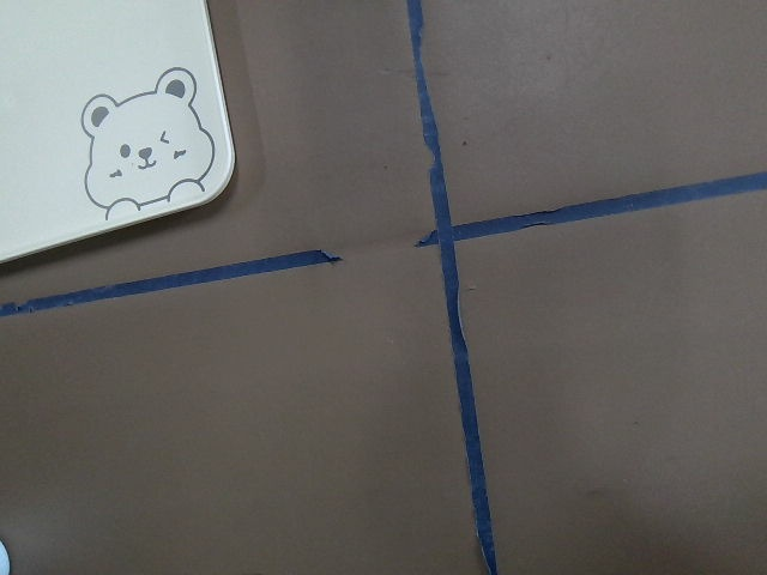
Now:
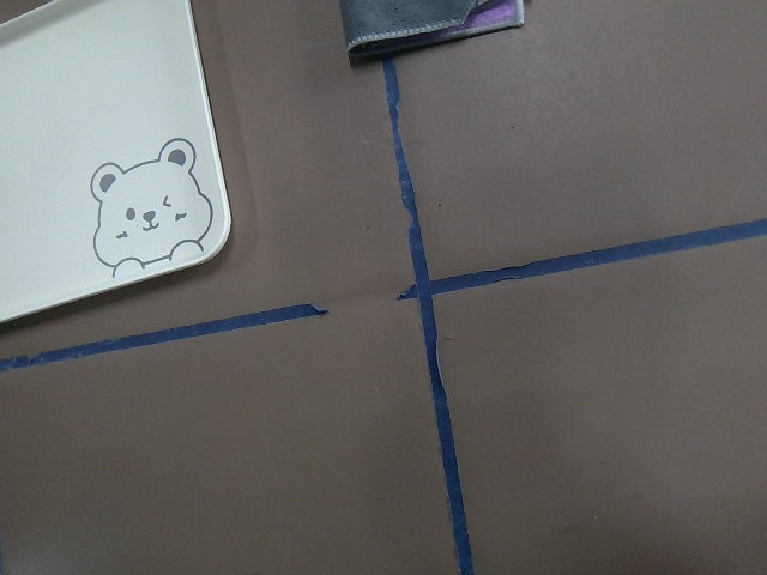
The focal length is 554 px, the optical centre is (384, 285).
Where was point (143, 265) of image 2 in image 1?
[138, 206]
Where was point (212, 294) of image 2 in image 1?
[214, 238]
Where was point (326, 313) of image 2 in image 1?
[338, 260]
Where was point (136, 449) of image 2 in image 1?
[132, 403]
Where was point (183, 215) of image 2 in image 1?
[183, 152]
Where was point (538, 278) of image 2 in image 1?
[572, 224]
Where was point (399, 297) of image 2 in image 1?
[418, 244]
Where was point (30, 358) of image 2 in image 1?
[18, 306]
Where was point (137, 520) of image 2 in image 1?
[133, 477]
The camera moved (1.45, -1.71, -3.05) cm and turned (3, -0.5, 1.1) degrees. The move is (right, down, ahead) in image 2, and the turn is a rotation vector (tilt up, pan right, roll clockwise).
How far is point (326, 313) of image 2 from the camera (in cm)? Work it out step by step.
In image 1: (338, 260)
Lens distortion: small
Corrected for the turn = (338, 260) rotated by (-3, 0.5, -1.1) degrees = (343, 290)
Parallax in y = 290 - 313 = -23 px
Pixels from centre = 290 - 285 = 5 px
Depth = (focal length * move down - pixels from centre * move ahead) / parallax = (554 * (-1.71) - 5 * (-3.05)) / (-23) = (-947.34 - (-15.25)) / (-23) = -932.09 / (-23) = 40.5 cm
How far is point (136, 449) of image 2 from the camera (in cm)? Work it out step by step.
In image 1: (132, 403)
Lens distortion: small
Corrected for the turn = (132, 403) rotated by (-3, 0.5, -1.1) degrees = (137, 438)
Parallax in y = 438 - 449 = -11 px
Pixels from centre = 438 - 285 = 153 px
Depth = (focal length * move down - pixels from centre * move ahead) / parallax = (554 * (-1.71) - 153 * (-3.05)) / (-11) = (-947.34 - (-466.65)) / (-11) = -480.69 / (-11) = 43.7 cm
